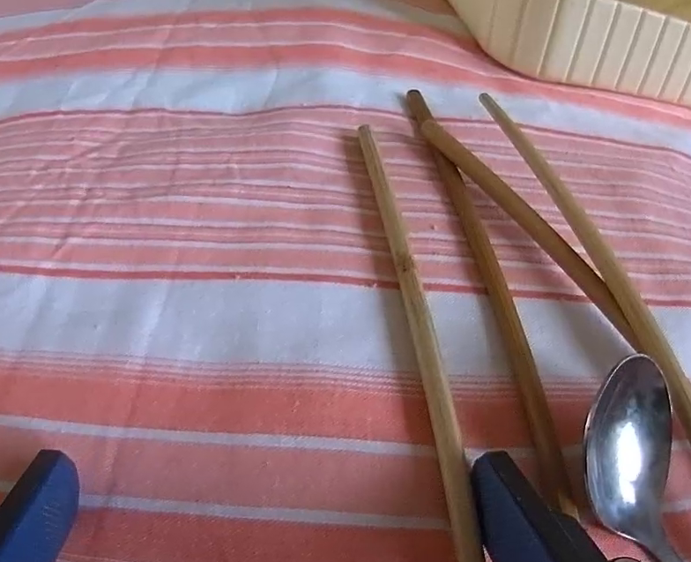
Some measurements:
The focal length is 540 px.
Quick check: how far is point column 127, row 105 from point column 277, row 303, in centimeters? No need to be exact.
11

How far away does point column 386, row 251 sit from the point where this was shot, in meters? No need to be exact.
0.16

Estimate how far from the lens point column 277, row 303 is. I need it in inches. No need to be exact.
6

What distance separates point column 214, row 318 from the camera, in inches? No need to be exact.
5

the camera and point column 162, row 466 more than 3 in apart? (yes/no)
Yes

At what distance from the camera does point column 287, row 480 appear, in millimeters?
112

